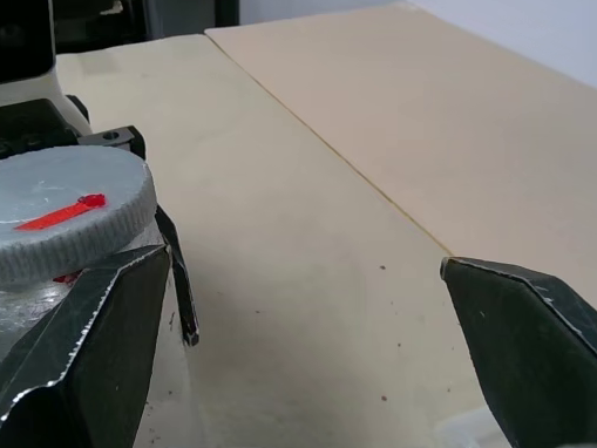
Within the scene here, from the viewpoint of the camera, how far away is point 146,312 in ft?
0.274

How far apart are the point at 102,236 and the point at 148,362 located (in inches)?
1.14

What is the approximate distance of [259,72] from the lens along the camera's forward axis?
1.899 ft

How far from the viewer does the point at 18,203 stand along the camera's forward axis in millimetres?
99

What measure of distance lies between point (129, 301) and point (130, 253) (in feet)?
0.065

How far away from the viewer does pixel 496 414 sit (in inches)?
3.41

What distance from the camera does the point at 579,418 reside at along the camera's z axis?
0.217 feet

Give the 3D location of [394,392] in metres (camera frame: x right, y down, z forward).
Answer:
(0.052, 0.091, 0.256)

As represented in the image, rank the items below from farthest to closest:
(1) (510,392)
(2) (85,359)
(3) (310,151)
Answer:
(3) (310,151) → (1) (510,392) → (2) (85,359)

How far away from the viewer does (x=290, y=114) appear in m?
0.504

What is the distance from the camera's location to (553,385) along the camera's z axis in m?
0.071

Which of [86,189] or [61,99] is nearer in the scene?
[86,189]

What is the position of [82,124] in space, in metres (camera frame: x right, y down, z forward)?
(-0.080, -0.037, 0.167)

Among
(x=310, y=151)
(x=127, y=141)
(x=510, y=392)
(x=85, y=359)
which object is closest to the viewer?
(x=85, y=359)

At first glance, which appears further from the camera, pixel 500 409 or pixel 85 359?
pixel 500 409

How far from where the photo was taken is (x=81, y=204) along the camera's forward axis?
99mm

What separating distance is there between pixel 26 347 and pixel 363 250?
0.295 m

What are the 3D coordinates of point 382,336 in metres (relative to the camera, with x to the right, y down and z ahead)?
(0.050, 0.067, 0.284)

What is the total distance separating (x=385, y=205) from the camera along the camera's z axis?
1.272ft

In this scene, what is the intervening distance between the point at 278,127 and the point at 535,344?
0.428m

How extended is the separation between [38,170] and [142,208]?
0.032 metres

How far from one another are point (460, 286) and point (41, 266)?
8.6cm
